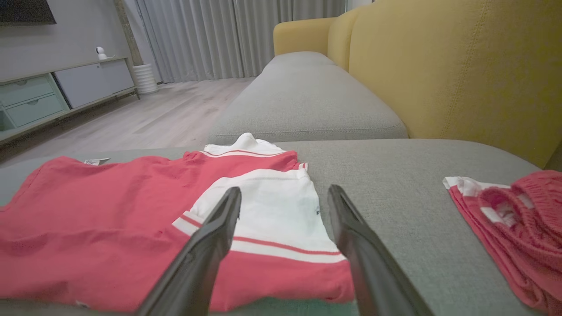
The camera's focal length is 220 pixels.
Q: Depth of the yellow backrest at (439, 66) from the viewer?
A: It's about 46.4 cm away.
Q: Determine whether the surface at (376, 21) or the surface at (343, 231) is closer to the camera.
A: The surface at (343, 231) is the nearer one.
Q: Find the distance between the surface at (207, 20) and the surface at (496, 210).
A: roughly 385.4 cm
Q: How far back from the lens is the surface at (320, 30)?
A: 228.4 cm.
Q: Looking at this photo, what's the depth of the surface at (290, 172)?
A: Around 25.3 cm.
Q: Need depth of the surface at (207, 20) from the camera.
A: Approximately 305.0 cm.
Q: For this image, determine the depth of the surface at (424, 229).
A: Roughly 20.1 cm from the viewpoint.
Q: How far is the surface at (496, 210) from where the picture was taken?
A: It's 19.8 cm away.
